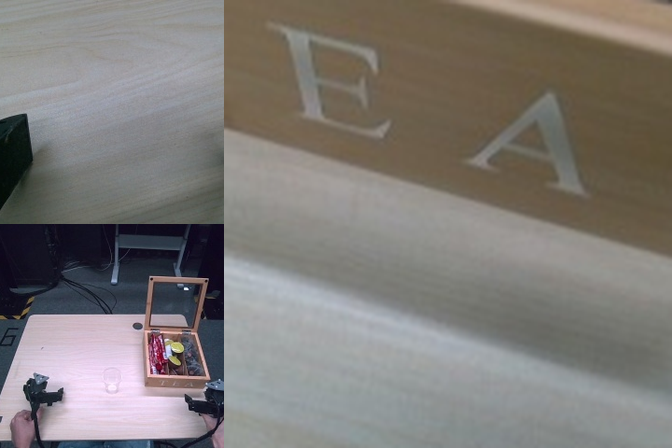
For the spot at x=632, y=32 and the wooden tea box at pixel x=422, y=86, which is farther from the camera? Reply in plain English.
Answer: Out of the spot at x=632, y=32 and the wooden tea box at pixel x=422, y=86, the one further from the camera is the wooden tea box at pixel x=422, y=86.
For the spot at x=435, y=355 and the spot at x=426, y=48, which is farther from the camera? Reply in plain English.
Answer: Out of the spot at x=435, y=355 and the spot at x=426, y=48, the one further from the camera is the spot at x=435, y=355.
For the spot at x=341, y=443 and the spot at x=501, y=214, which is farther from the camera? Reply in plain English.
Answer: Out of the spot at x=341, y=443 and the spot at x=501, y=214, the one further from the camera is the spot at x=501, y=214.
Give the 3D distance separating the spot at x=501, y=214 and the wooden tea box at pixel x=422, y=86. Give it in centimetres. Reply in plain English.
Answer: Straight-line distance, the spot at x=501, y=214 to the wooden tea box at pixel x=422, y=86: 5.1 centimetres.
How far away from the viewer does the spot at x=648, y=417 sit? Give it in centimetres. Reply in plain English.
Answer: Judging by eye, the spot at x=648, y=417 is 16.8 centimetres from the camera.
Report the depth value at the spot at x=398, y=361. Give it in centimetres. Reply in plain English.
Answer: The range from the camera to the spot at x=398, y=361 is 17.2 centimetres.
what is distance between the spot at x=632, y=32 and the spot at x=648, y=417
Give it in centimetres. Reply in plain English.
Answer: Taking depth into account, the spot at x=632, y=32 and the spot at x=648, y=417 are 9.3 centimetres apart.
